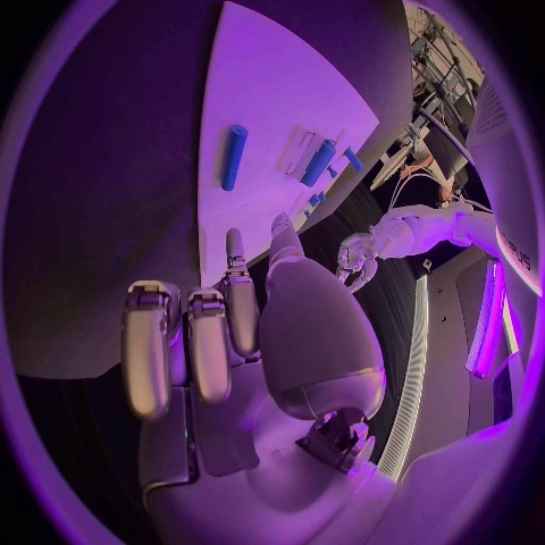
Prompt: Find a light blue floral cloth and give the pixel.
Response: I don't see any light blue floral cloth in this image.

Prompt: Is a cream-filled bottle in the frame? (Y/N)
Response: N

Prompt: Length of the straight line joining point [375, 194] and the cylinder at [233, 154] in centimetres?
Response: 249.1 centimetres

